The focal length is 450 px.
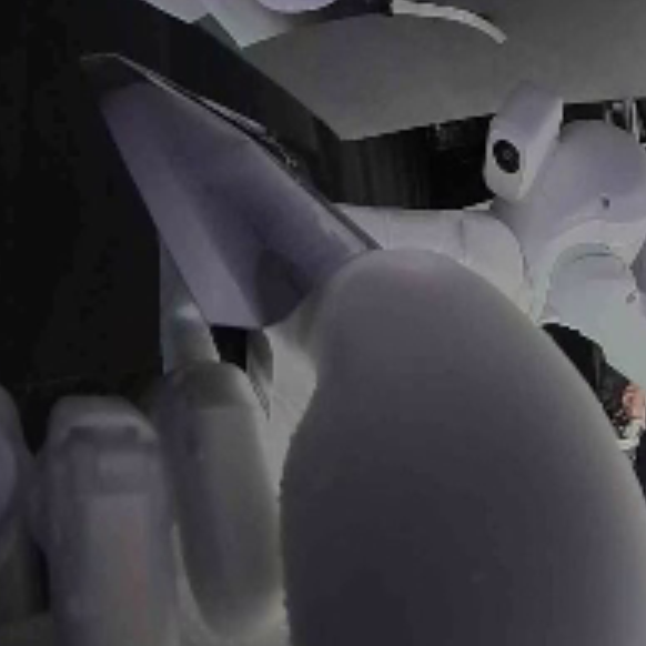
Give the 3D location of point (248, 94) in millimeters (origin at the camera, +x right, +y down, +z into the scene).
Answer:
(-165, -420, 970)

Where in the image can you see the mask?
(211,194)

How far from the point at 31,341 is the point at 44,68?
1.046 ft

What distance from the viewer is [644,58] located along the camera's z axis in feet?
1.476

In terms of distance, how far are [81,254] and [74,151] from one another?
127 millimetres

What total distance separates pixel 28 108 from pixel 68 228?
0.500 feet

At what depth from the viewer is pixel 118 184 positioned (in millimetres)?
666

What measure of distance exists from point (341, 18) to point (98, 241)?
45.0 cm

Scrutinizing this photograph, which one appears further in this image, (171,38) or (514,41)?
(171,38)

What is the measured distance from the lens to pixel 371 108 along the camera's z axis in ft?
2.091

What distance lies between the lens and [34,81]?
519 mm

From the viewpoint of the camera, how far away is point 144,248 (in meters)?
0.719

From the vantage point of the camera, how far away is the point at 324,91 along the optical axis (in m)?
0.580

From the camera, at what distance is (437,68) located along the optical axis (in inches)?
21.04

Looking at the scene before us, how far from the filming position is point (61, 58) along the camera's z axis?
0.557m

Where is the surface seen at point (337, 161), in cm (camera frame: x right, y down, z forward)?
(5.2, -41.8, 141.8)

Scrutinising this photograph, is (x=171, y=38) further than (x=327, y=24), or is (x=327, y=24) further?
(x=171, y=38)
